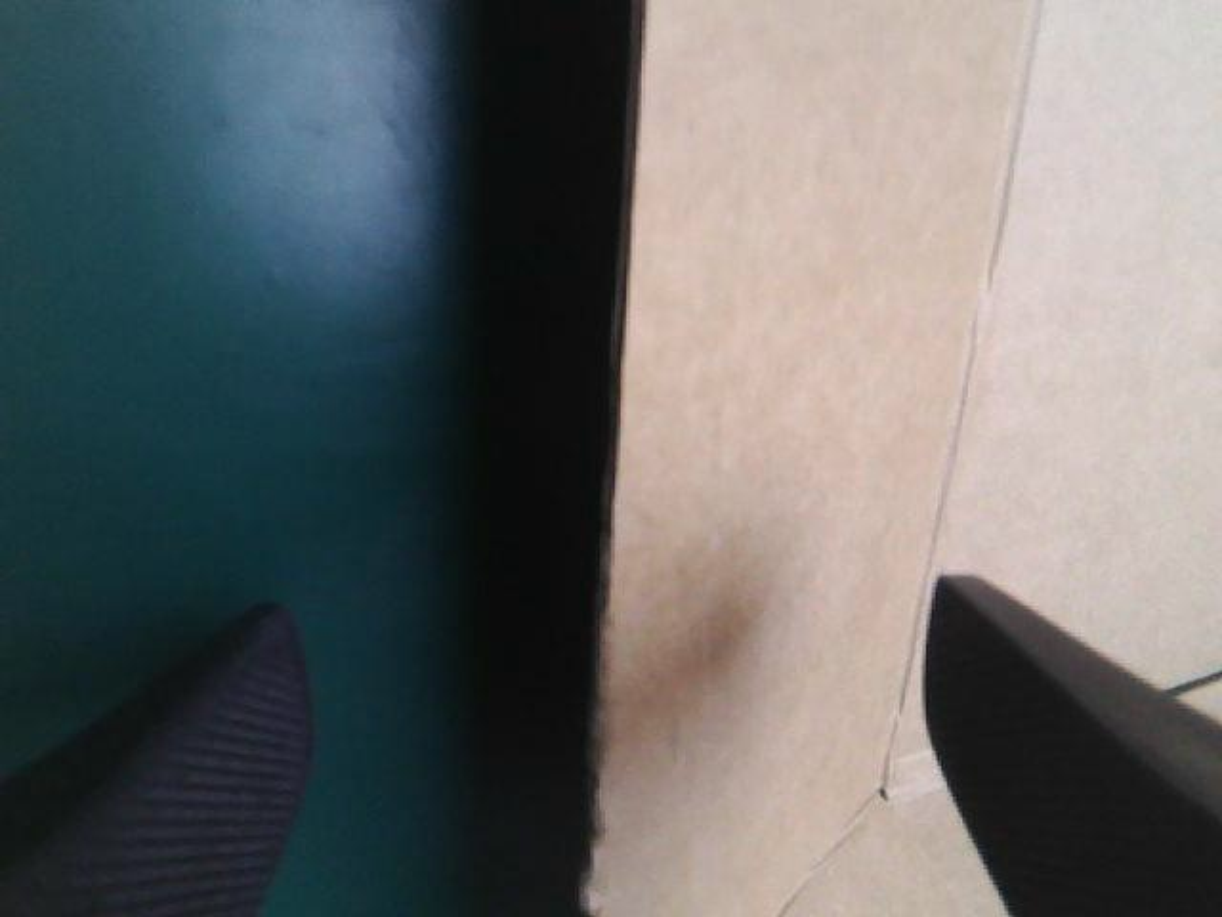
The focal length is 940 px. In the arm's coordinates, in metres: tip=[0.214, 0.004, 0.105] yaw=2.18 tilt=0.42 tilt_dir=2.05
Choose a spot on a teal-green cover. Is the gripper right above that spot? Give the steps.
Teal-green cover: at (231, 287)
Where the gripper would land: (615, 659)
Offset right in the image ≈ -0.036 m
Offset up in the image ≈ 0.045 m
Image right, in the arm's axes = (cos(yaw), sin(yaw)) = (cos(2.18), sin(2.18)) = (-0.572, 0.820)
Image up, in the arm's axes = (-sin(yaw), cos(yaw)) = (-0.820, -0.572)
Move = offset right · image right + offset up · image up = -0.036 · (-0.572, 0.820) + 0.045 · (-0.820, -0.572) = (-0.016, -0.055) m
Target = tip + move = (0.214, 0.004) + (-0.016, -0.055) = (0.198, -0.051) m
Length of the move = √((-0.016)² + (-0.055)²) = 0.057 m
Lined up (within 0.02 m)? 0.057 ≥ 0.02, so no
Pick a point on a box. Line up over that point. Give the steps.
Box: at (802, 383)
Where the gripper would land: (615, 659)
Offset right in the image ≈ 0.030 m
Offset up in the image ≈ 0.030 m
Image right, in the arm's axes = (cos(yaw), sin(yaw)) = (cos(2.18), sin(2.18)) = (-0.572, 0.820)
Image up, in the arm's axes = (-sin(yaw), cos(yaw)) = (-0.820, -0.572)
Move = offset right · image right + offset up · image up = 0.030 · (-0.572, 0.820) + 0.030 · (-0.820, -0.572) = (-0.042, 0.007) m
Target = tip + move = (0.214, 0.004) + (-0.042, 0.007) = (0.172, 0.011) m
Length of the move = √((-0.042)² + 0.007²) = 0.043 m
Already lined up (within 0.02 m)? 0.043 ≥ 0.02, so no
